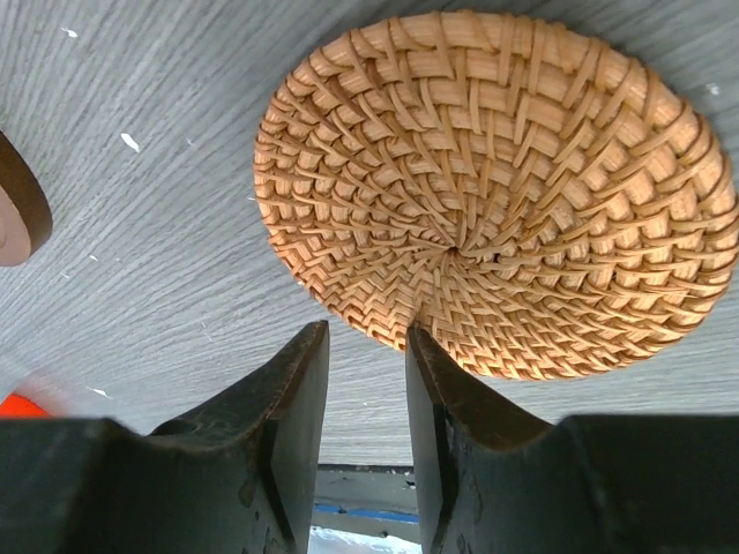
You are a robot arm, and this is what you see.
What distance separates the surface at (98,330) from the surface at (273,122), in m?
approximately 0.204m
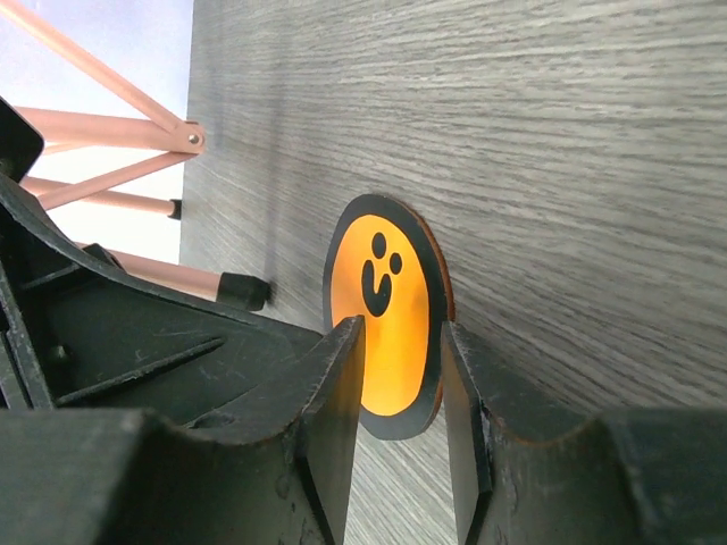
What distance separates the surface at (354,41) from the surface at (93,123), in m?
approximately 0.193m
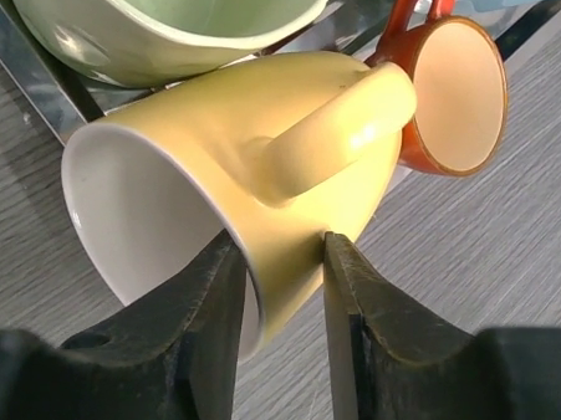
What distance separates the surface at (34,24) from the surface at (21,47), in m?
approximately 0.017m
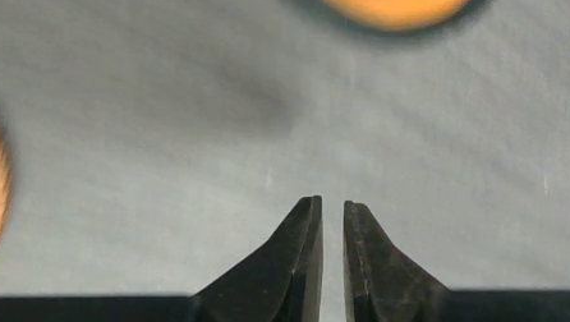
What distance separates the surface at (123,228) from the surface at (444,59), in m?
approximately 0.112m
